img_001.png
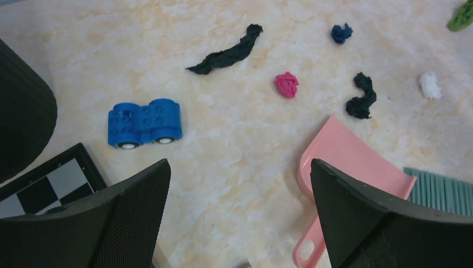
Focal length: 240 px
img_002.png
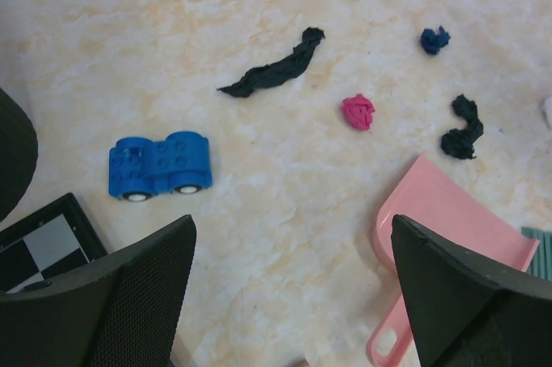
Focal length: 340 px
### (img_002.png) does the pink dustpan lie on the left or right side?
right

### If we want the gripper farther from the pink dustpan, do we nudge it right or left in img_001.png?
left

